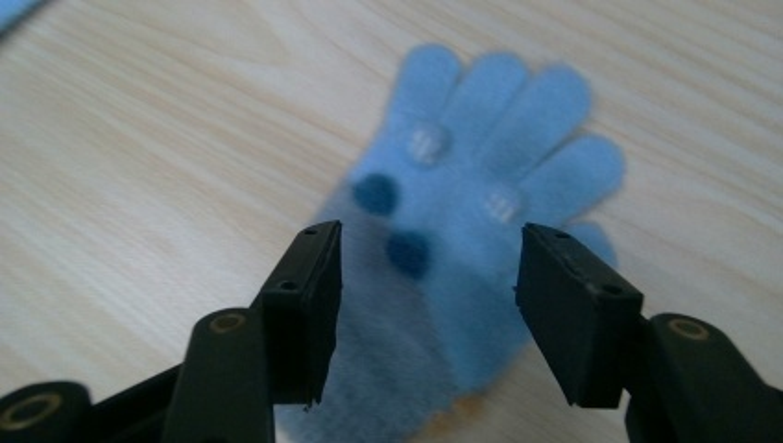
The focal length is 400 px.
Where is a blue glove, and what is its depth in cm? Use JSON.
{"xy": [477, 165], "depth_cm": 12.7}
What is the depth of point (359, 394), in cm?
12.3
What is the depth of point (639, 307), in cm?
6.7
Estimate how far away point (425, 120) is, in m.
0.128
